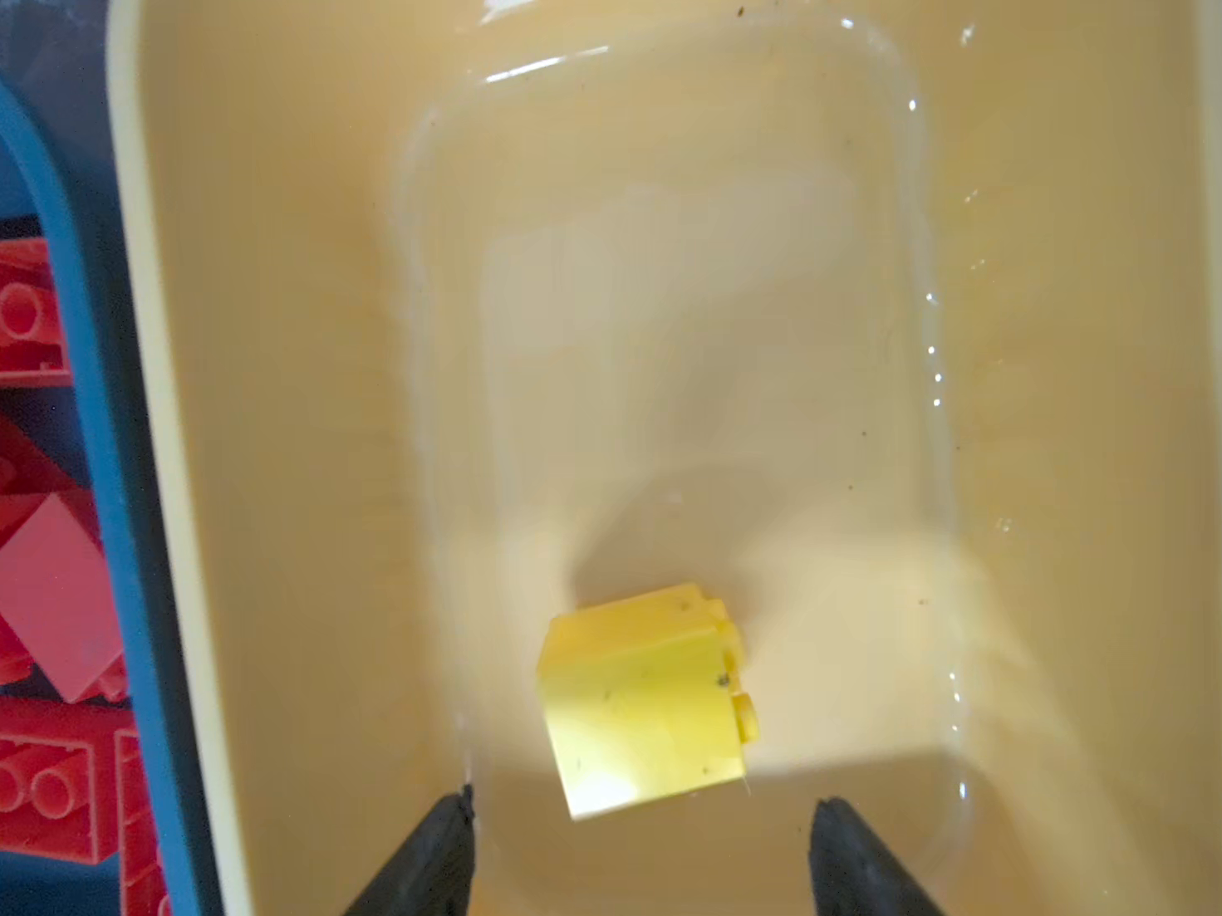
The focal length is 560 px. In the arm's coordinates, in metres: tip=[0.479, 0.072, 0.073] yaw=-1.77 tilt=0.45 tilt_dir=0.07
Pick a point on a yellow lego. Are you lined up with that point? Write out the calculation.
Yellow lego: at (651, 721)
Where the gripper would land: (653, 755)
Gap right in the image ≈ 0.000 m
Gap up in the image ≈ 0.007 m
Image right, in the arm's axes = (cos(yaw), sin(yaw)) = (cos(-1.77), sin(-1.77)) = (-0.198, -0.980)
Image up, in the arm's axes = (-sin(yaw), cos(yaw)) = (0.980, -0.198)
Move = gap right × image right + gap up × image up = 0.000 × (-0.198, -0.980) + 0.007 × (0.980, -0.198) = (0.007, -0.001) m
Goal = tip + move = (0.479, 0.072) + (0.007, -0.001) = (0.486, 0.071) m
Distance to move = √(0.007² + (-0.001)²) = 0.007 m
Lined up (within 0.02 m)? 0.007 < 0.02, so yes
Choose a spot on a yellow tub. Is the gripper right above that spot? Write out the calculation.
Yellow tub: at (773, 302)
Where the gripper would land: (653, 755)
Gap right in the image ≈ 0.026 m
Gap up in the image ≈ 0.096 m
Image right, in the arm's axes = (cos(yaw), sin(yaw)) = (cos(-1.77), sin(-1.77)) = (-0.198, -0.980)
Image up, in the arm's axes = (-sin(yaw), cos(yaw)) = (0.980, -0.198)
Move = gap right × image right + gap up × image up = 0.026 × (-0.198, -0.980) + 0.096 × (0.980, -0.198) = (0.089, -0.044) m
Goal = tip + move = (0.479, 0.072) + (0.089, -0.044) = (0.568, 0.028) m
Distance to move = √(0.089² + (-0.044)²) = 0.099 m
Lined up (within 0.02 m)? 0.099 ≥ 0.02, so no
